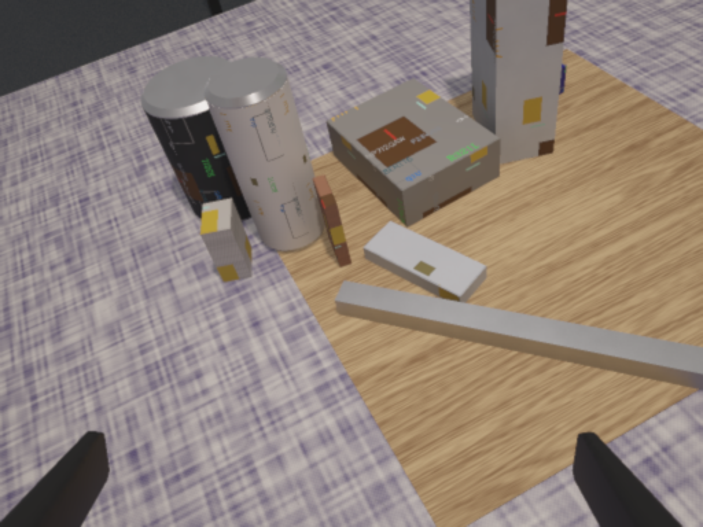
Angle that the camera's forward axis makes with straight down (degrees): 43 deg
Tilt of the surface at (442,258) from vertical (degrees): 90 deg
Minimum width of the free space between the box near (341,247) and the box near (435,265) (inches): 0.4 inches
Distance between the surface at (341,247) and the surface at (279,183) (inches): 2.4 inches
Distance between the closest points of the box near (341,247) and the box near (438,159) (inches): 1.7 inches
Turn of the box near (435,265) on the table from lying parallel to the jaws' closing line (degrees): 41 deg
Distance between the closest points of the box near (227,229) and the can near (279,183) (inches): 0.3 inches
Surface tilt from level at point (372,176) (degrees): 90 deg
